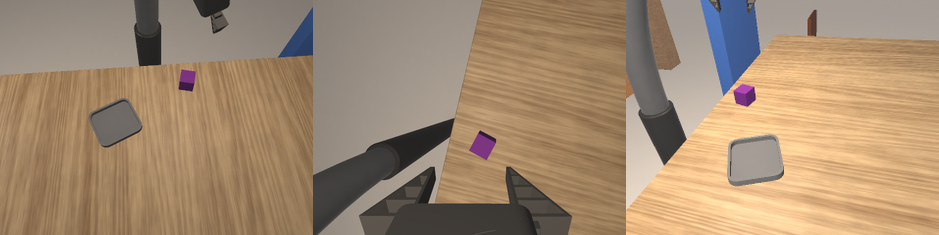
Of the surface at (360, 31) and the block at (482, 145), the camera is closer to the block at (482, 145).
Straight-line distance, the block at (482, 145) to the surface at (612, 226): 13.5 inches.
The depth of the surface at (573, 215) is 14.8 inches.
